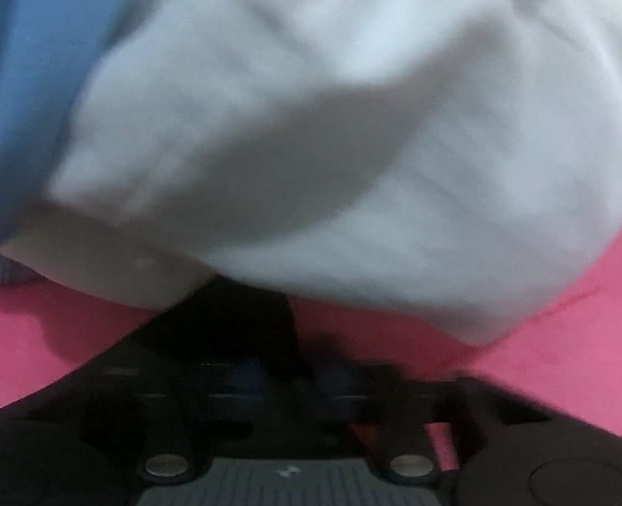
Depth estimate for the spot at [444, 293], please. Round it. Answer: 9 cm
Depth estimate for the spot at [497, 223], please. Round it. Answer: 8 cm
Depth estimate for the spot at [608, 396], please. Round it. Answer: 14 cm
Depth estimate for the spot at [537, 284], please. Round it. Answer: 9 cm
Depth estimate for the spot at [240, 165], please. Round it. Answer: 7 cm
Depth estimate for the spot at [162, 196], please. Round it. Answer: 7 cm
